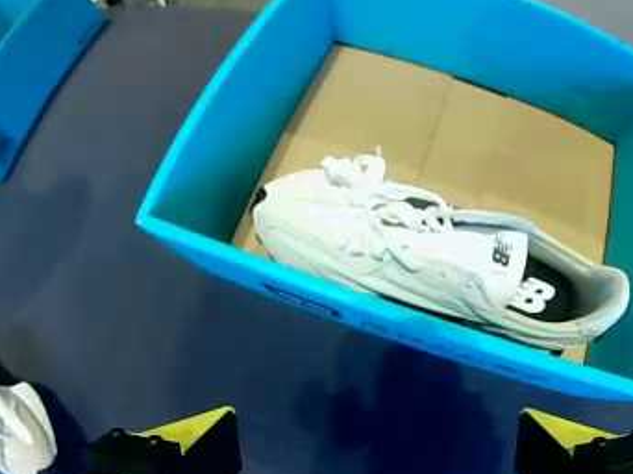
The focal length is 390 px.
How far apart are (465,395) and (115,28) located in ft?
2.280

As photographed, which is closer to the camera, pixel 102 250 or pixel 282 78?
pixel 282 78

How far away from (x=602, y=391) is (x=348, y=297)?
0.187 metres

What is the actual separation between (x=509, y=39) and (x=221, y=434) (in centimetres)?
38.9

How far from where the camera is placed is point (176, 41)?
470mm

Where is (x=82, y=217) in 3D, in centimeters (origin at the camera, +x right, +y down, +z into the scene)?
(-27.7, -2.9, 39.9)

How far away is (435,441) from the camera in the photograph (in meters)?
0.290

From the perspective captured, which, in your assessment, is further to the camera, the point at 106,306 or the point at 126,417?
the point at 106,306

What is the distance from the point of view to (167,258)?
1.213 ft

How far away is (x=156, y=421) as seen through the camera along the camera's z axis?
32.2 cm

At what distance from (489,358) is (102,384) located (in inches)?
14.17

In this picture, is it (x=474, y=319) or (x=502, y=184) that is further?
(x=502, y=184)

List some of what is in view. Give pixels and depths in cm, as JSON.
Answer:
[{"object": "shoebox", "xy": [208, 241], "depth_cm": 21.6}]

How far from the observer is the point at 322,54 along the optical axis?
16.07 inches

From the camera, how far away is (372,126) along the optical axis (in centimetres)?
38.3

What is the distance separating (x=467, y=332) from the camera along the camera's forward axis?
186 millimetres

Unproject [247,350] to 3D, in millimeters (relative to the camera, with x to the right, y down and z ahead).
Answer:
(-64, 99, 333)

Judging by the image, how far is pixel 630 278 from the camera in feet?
0.852
